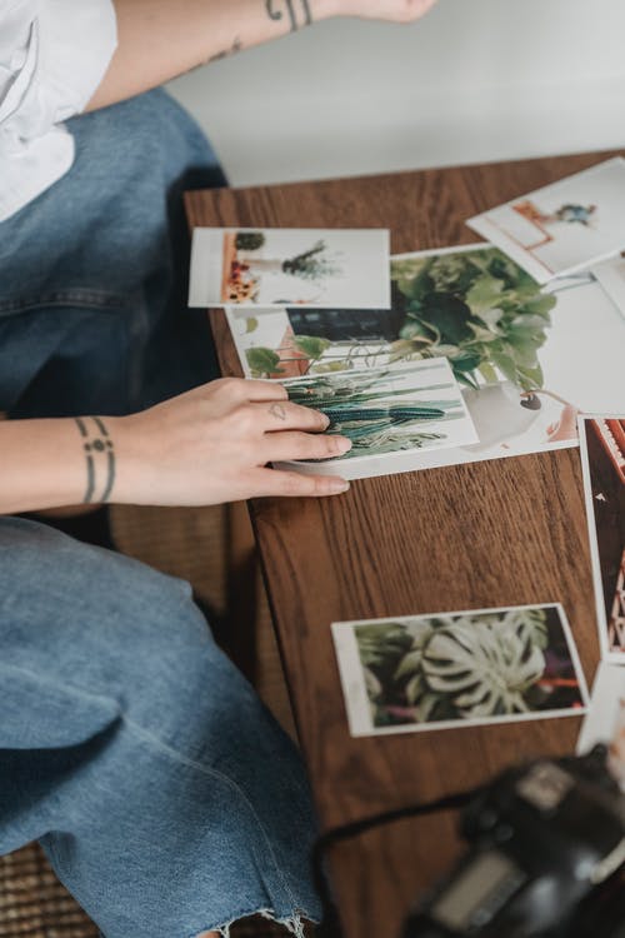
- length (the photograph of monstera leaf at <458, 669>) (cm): 13.6
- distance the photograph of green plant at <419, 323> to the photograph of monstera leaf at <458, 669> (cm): 29.2
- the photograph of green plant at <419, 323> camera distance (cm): 106.5
